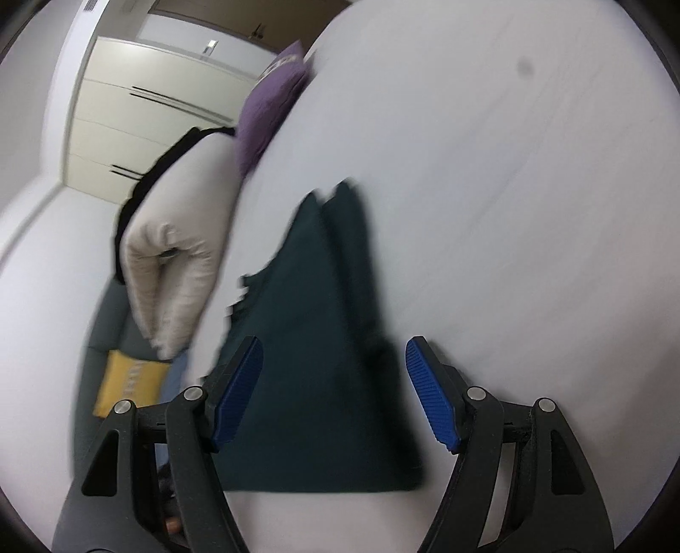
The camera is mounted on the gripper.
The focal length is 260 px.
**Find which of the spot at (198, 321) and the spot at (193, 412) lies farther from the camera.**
spot at (198, 321)

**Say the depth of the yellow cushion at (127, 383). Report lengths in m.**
0.917

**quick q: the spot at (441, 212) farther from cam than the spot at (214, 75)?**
no

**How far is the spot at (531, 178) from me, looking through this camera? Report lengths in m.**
0.077

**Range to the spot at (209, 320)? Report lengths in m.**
0.644

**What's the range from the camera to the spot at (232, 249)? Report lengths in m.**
0.591

